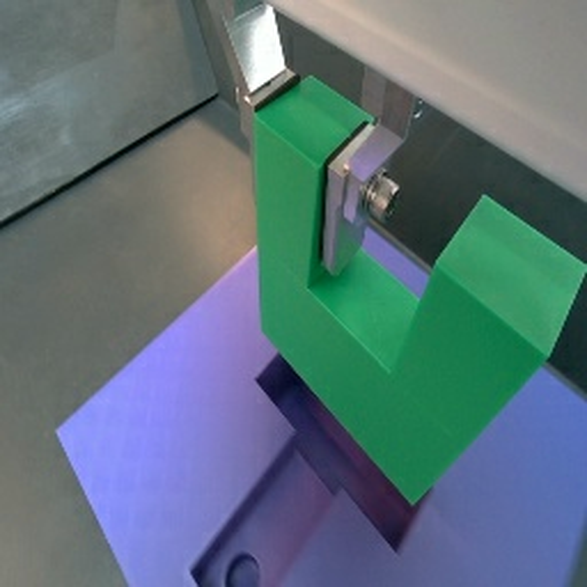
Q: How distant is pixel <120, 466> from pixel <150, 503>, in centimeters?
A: 2.4
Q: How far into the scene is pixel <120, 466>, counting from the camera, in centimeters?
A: 19.4
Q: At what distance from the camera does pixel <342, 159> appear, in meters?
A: 0.113
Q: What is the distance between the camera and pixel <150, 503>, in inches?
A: 7.3
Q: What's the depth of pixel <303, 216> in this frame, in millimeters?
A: 128
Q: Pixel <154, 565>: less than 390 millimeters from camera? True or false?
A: true
